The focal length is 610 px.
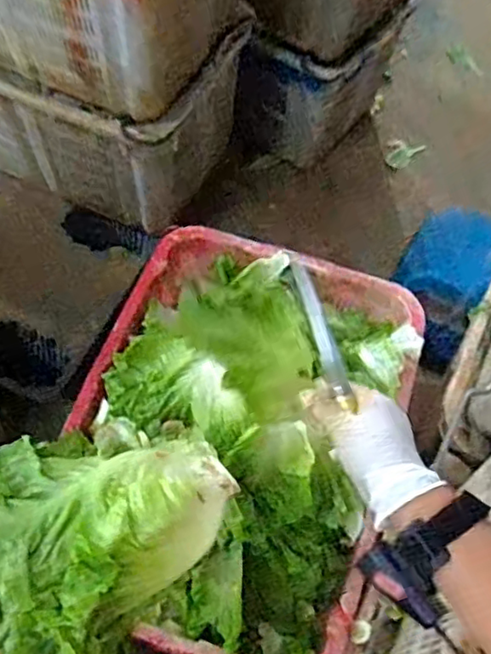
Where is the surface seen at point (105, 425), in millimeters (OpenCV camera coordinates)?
(-203, 145, 857)

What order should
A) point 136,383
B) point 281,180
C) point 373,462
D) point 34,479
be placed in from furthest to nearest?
point 281,180, point 136,383, point 373,462, point 34,479

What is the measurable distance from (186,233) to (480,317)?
525mm

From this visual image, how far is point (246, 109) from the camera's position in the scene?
171.2 cm

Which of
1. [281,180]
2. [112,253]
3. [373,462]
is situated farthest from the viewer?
[281,180]

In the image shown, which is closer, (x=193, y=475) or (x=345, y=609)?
(x=193, y=475)

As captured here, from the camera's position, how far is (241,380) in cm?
52.7

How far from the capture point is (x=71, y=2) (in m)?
1.102

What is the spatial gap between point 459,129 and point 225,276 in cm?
137.4

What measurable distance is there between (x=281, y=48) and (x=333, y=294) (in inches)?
30.38

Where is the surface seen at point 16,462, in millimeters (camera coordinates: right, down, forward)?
(-166, 99, 422)

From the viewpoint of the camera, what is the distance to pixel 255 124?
1.741 meters

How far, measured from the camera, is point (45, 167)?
1.473 m

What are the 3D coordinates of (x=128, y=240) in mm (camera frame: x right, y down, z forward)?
(-303, -211, 1586)

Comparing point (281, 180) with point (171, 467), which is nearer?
point (171, 467)

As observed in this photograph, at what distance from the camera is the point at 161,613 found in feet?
2.636

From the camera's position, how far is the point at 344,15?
150.7cm

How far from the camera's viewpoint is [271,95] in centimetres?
168.3

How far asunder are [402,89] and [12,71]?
1.299 meters

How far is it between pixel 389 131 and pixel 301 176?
1.673 ft

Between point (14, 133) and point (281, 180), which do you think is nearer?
point (14, 133)

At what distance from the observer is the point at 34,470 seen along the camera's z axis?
0.409 metres

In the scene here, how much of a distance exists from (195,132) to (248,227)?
49.1 centimetres
